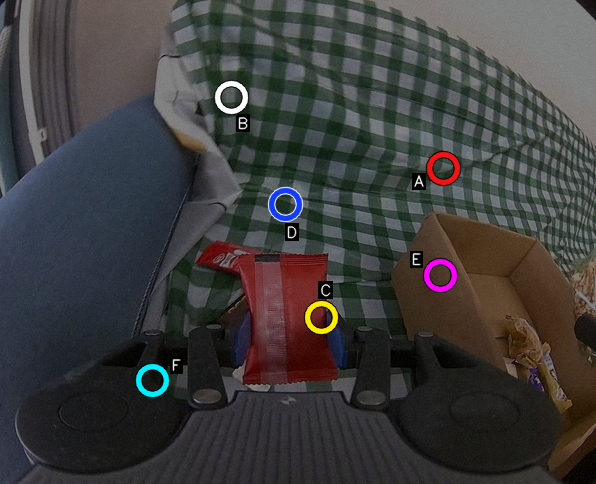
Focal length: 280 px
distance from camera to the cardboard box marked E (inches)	12
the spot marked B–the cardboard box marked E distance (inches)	17
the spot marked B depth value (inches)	17
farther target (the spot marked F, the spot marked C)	spot marked C
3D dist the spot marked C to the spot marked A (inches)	21
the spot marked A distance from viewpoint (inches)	21
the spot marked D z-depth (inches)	19
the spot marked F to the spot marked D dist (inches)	17
